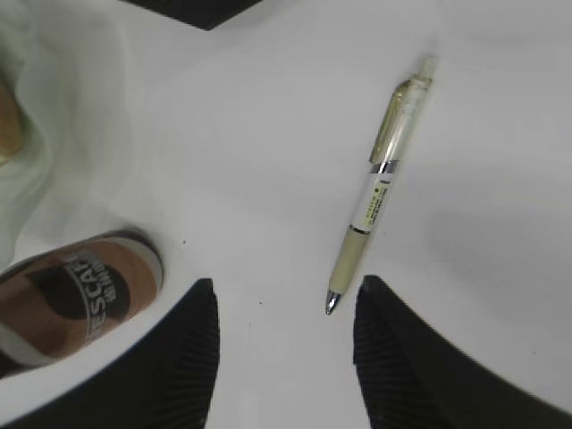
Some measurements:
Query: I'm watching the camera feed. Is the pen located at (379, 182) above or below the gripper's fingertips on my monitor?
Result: In the image, the pen located at (379, 182) is above the gripper's fingertips.
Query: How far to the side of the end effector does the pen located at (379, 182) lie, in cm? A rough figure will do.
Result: From here, 5 cm to the right.
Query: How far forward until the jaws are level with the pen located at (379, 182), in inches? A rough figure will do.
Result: Looks like 4 in.
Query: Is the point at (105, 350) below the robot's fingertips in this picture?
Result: Yes.
